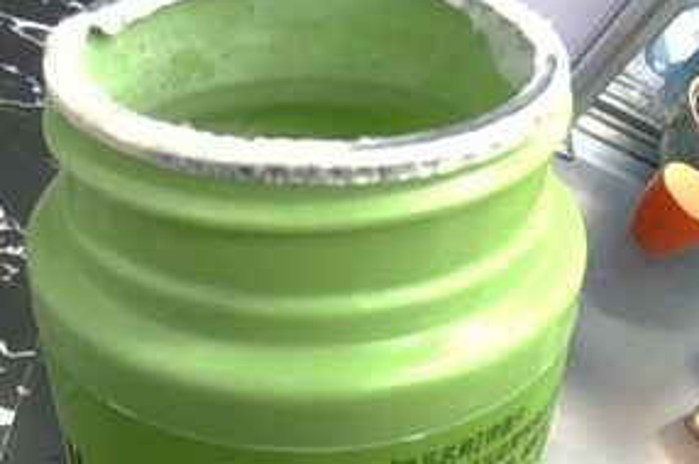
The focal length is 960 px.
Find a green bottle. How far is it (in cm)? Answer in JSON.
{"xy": [304, 250], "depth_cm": 6.8}
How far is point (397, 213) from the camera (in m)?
0.068
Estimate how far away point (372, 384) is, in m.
0.073
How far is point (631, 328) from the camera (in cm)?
68.6
